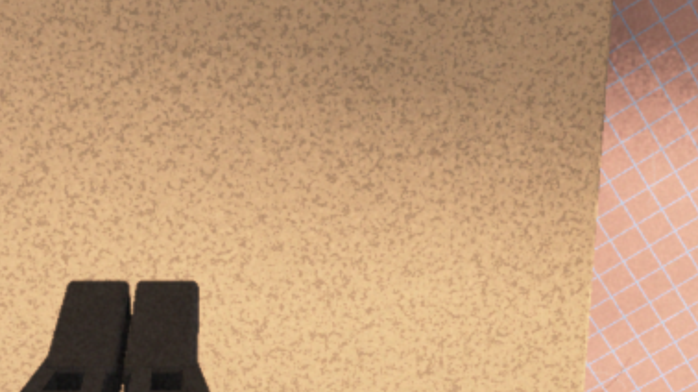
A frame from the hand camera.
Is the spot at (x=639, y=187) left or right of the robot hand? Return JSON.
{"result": "right"}

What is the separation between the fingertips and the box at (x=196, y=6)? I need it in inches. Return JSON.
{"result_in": 2.4}

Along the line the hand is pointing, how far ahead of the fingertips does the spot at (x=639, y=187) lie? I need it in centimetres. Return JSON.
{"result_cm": 13.0}

